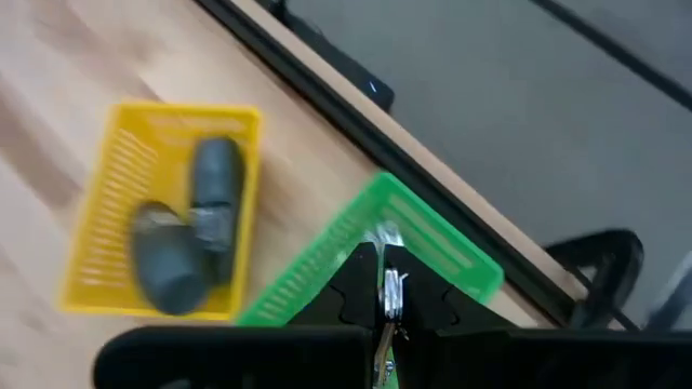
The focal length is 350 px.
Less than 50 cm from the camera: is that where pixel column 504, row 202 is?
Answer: no
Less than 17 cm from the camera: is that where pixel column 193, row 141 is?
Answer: no
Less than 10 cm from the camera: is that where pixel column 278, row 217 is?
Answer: no
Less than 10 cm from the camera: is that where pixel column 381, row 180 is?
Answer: no
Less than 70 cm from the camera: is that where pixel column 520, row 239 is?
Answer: yes
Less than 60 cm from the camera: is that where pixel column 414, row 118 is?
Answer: no
